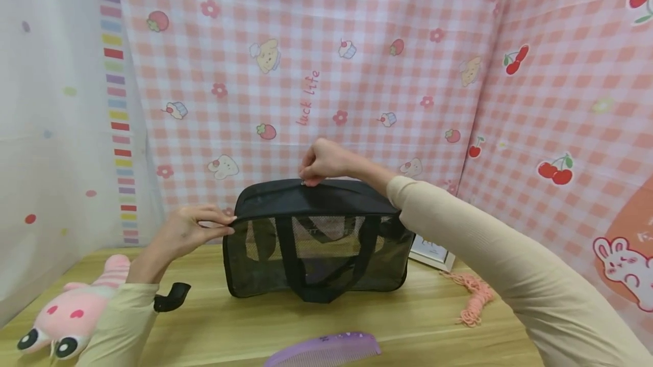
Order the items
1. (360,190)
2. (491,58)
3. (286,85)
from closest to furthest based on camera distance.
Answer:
(360,190) → (286,85) → (491,58)

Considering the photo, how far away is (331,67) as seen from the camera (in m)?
0.597

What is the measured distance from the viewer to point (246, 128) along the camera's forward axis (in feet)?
2.007

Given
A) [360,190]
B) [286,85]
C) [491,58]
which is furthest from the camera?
[491,58]

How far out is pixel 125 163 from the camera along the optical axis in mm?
603

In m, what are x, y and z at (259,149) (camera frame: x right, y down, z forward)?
(-0.174, -0.094, 0.637)

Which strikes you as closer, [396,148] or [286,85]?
[286,85]

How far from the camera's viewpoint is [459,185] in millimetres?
781

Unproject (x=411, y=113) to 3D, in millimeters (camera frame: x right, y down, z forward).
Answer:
(217, -205, 670)

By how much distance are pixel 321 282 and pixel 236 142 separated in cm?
41.2

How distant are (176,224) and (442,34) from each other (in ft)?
2.361

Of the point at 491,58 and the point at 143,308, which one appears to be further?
the point at 491,58

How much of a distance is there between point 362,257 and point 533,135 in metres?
0.477

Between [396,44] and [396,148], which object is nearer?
[396,44]

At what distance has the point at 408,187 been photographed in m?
0.302

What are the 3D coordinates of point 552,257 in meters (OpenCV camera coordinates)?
(0.201, 0.074, 0.229)

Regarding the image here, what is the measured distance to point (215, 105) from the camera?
582mm

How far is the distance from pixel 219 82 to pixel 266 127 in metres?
0.145

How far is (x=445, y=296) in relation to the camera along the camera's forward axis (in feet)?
1.865

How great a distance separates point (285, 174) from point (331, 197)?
9.98 inches

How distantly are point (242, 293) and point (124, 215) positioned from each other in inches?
16.11

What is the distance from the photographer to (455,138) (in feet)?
2.343

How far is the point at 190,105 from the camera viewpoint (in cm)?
57.3
